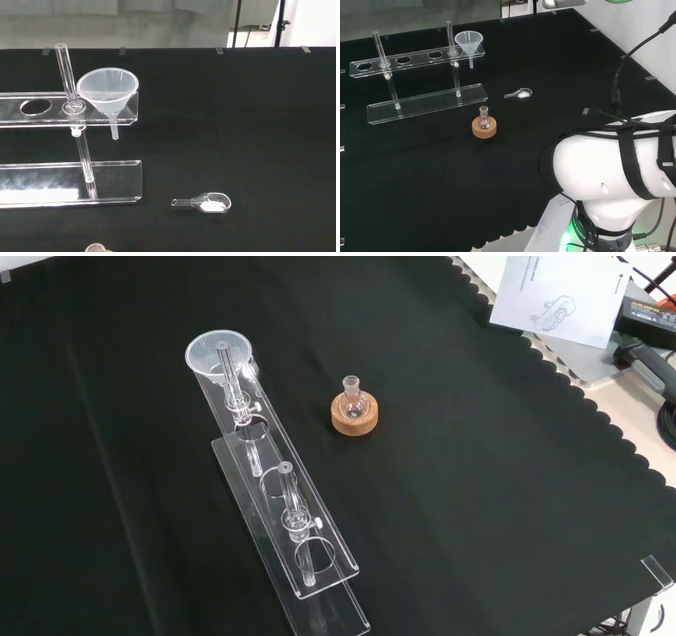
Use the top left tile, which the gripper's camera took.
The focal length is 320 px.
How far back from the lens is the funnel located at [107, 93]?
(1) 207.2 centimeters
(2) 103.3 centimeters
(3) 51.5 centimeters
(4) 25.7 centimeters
3
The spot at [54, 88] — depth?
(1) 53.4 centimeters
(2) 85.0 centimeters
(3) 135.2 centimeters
2
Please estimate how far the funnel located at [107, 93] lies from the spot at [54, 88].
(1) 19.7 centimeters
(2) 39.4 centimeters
2
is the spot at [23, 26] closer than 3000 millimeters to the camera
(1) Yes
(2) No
1
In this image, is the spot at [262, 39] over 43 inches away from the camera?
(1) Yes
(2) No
1
